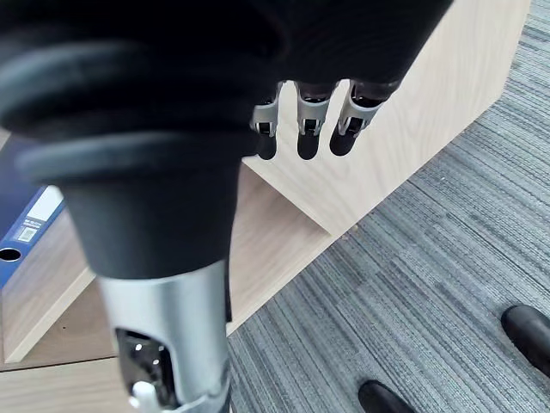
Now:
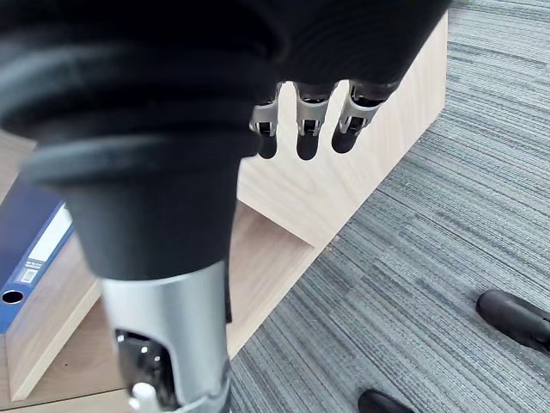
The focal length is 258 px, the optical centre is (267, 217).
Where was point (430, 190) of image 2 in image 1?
[467, 189]
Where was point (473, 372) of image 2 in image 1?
[479, 386]
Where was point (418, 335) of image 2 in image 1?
[428, 340]
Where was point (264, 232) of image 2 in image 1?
[278, 211]
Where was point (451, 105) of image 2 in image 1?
[506, 96]
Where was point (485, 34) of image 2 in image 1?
out of view
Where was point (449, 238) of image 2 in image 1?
[480, 245]
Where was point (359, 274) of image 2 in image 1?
[374, 269]
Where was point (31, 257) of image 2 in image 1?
[30, 216]
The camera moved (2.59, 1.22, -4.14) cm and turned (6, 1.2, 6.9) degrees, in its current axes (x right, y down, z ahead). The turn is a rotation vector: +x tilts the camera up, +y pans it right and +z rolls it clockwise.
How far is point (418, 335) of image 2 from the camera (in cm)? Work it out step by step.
In image 1: (428, 340)
Lens distortion: small
Without the rotation = (428, 340) rotated by (-6, -1.2, -6.9) degrees = (445, 352)
Shift in x = 445 - 418 = 27 px
Pixels from centre = 445 - 267 = 178 px
Depth = (focal length × move right - pixels from centre × move ahead) / shift = (258 × 2.59 - 178 × (-4.14)) / 27 = (668.22 - (-736.92)) / 27 = 1405.14 / 27 = 52.0 cm
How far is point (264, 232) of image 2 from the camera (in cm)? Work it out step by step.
In image 1: (278, 211)
Lens distortion: small
Without the rotation = (278, 211) rotated by (-6, -1.2, -6.9) degrees = (273, 237)
Shift in x = 273 - 264 = 9 px, too small to triangulate
Depth by eye ≈ 70.5 cm
